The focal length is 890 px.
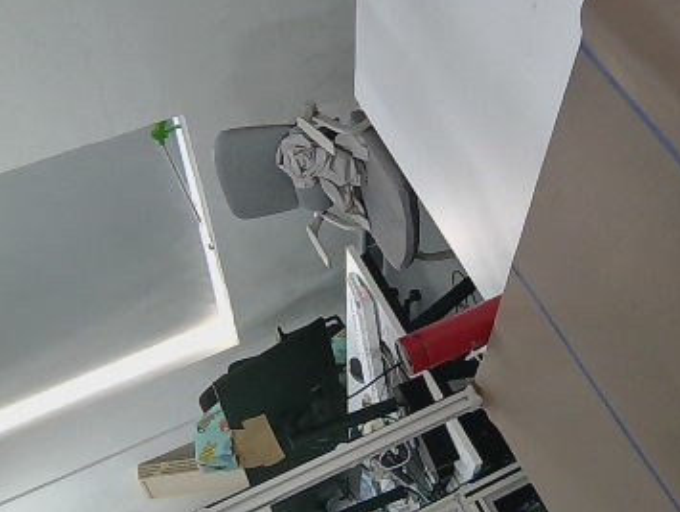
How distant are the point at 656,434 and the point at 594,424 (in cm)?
14.1

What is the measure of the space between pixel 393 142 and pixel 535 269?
2.266 ft

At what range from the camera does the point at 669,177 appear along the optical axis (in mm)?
796

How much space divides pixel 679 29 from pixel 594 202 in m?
0.26

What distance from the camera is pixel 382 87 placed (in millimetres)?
1705

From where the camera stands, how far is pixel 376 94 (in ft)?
5.75

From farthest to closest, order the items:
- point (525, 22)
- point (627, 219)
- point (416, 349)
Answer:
1. point (416, 349)
2. point (525, 22)
3. point (627, 219)

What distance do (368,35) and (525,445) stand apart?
31.70 inches

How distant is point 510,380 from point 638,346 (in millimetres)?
417

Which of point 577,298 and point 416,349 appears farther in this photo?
point 416,349

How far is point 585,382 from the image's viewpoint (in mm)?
1115

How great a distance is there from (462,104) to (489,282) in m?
0.33

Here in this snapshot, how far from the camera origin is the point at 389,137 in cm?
175.6

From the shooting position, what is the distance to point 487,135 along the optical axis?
1351 mm

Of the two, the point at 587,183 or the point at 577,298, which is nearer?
the point at 587,183

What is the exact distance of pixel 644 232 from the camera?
0.87 metres

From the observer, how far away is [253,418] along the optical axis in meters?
2.27

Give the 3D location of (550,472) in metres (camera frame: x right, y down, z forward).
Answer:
(0.324, 0.334, 1.335)

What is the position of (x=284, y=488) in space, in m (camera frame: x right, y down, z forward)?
(-0.088, 0.372, 1.422)

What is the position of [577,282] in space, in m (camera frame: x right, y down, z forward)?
(0.283, 0.032, 1.035)

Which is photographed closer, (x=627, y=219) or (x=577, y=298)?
(x=627, y=219)

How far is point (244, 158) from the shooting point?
304.7 centimetres

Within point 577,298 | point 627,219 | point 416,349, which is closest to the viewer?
point 627,219
